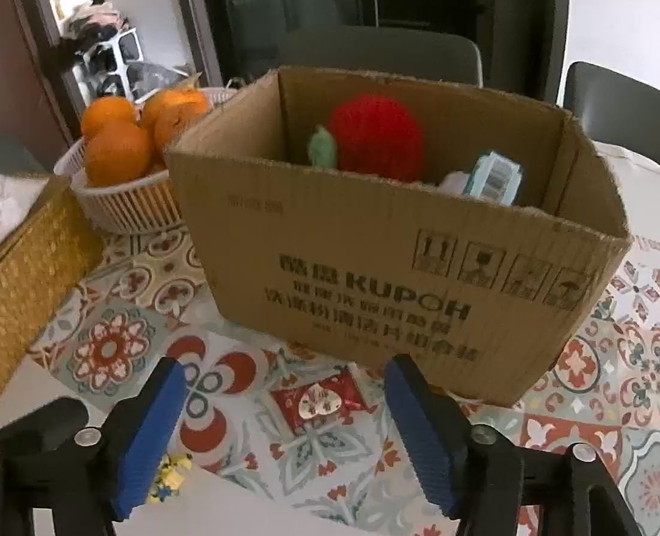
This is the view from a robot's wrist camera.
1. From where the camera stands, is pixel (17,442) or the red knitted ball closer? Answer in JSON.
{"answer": "pixel (17,442)"}
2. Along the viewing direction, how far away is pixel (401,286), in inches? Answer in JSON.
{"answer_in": 7.0}
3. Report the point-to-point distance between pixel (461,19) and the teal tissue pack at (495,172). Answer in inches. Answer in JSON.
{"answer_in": 122.7}
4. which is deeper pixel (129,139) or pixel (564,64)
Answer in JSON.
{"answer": "pixel (564,64)"}
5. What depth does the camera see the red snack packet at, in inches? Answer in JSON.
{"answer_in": 8.7}
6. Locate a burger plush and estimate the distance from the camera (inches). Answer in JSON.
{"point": null, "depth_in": null}
